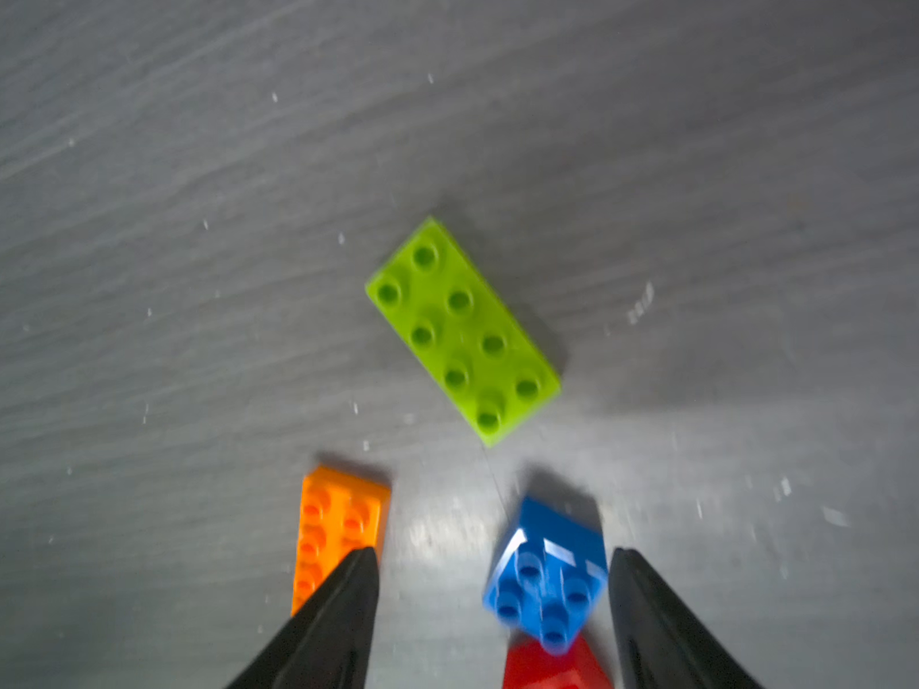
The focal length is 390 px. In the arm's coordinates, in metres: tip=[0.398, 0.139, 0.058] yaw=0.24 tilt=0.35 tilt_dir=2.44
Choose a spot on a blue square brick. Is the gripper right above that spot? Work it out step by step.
Blue square brick: pixel (544, 582)
Spot straight below the gripper: (534, 475)
Offset right in the picture ≈ 0.007 m
Offset up in the picture ≈ -0.023 m
Picture right, in the arm's axes = (cos(yaw), sin(yaw)) = (cos(0.24), sin(0.24)) = (0.971, 0.238)
Picture up, in the arm's axes = (-sin(yaw), cos(yaw)) = (-0.238, 0.971)
Move = offset right × picture right + offset up × picture up = 0.007 × (0.971, 0.238) + (-0.023) × (-0.238, 0.971) = (0.012, -0.021) m
Target = tip + move = (0.398, 0.139) + (0.012, -0.021) = (0.410, 0.118) m
Length of the move = √(0.012² + (-0.021)²) = 0.024 m
Lined up (within 0.02 m)? 0.024 ≥ 0.02, so no
